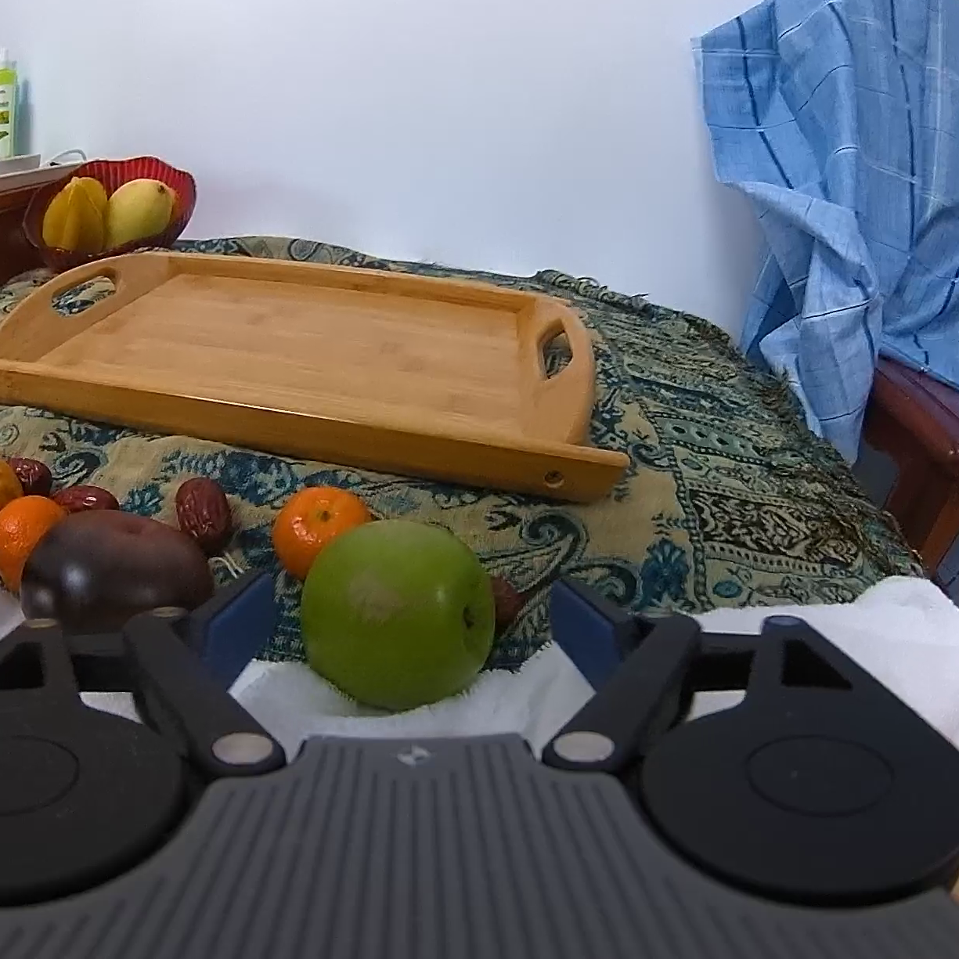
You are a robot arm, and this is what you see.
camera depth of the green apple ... 15.1 centimetres.
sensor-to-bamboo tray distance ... 33.9 centimetres.
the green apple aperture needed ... 5.7 centimetres.
